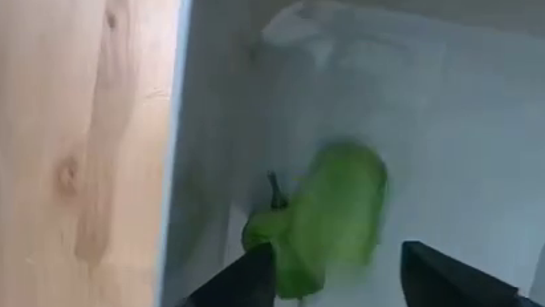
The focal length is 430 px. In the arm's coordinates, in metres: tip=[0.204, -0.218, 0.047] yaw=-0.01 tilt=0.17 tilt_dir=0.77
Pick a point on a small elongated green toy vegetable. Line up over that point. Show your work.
Small elongated green toy vegetable: at (320, 231)
Going straight down, the gripper lands at: (311, 220)
Error right in the image ≈ 0.003 m
Error up in the image ≈ -0.004 m
Image right, in the arm's axes = (cos(yaw), sin(yaw)) = (cos(-0.01), sin(-0.01)) = (1.000, -0.010)
Image up, in the arm's axes = (-sin(yaw), cos(yaw)) = (0.010, 1.000)
Move = error right × image right + error up × image up = 0.003 × (1.000, -0.010) + (-0.004) × (0.010, 1.000) = (0.003, -0.004) m
Goal = tip + move = (0.204, -0.218) + (0.003, -0.004) = (0.207, -0.222) m
Length of the move = √(0.003² + (-0.004)²) = 0.005 m
Already lined up (within 0.02 m)? 0.005 < 0.02, so yes
